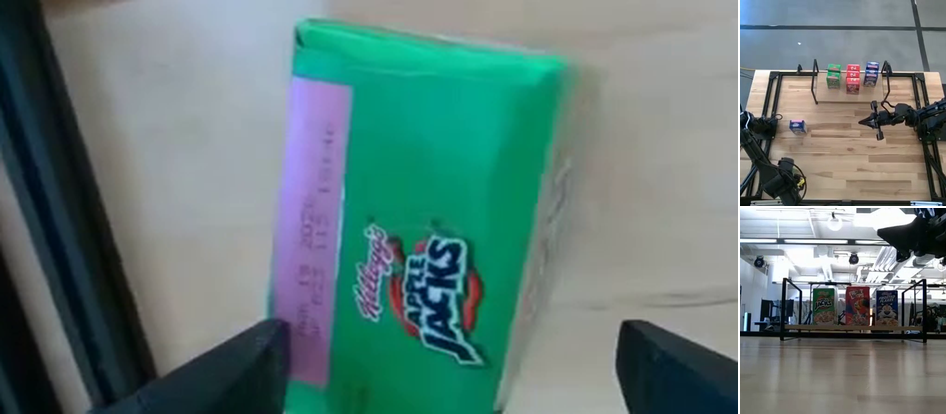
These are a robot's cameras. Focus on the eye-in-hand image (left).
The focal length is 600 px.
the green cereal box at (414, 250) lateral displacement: left 9mm
